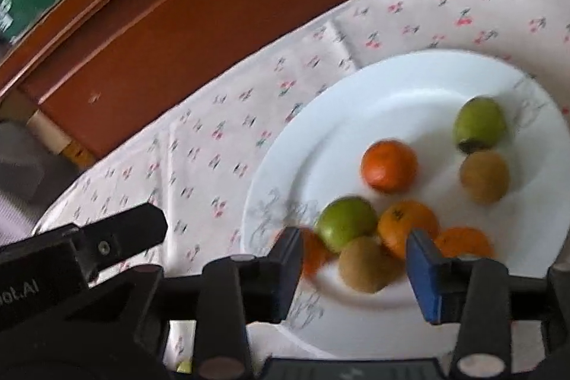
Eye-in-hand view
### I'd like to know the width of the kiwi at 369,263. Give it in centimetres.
2.9cm

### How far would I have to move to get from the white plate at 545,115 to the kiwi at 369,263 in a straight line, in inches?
4.9in

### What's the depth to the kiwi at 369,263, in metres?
0.212m

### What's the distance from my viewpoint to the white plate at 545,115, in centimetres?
22.9cm

